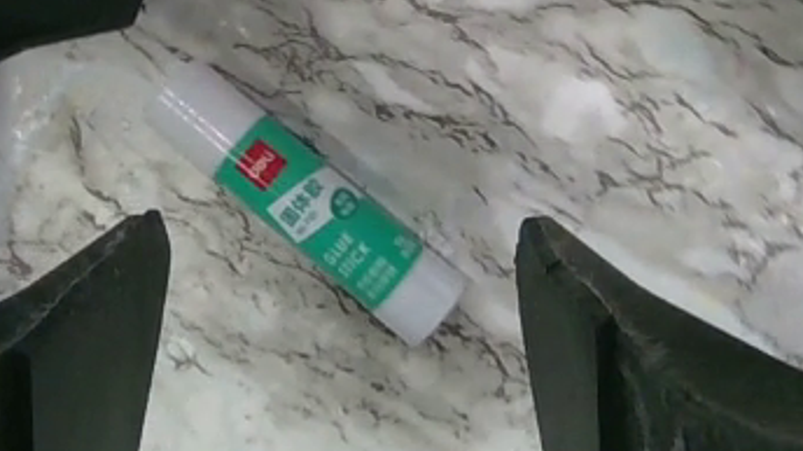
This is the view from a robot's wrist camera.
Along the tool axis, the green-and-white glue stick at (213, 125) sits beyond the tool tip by 52 mm.
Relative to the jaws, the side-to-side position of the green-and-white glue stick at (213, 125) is 30 mm left.
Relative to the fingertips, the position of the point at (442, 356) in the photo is lower.
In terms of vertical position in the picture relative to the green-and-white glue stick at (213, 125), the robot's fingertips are further down.
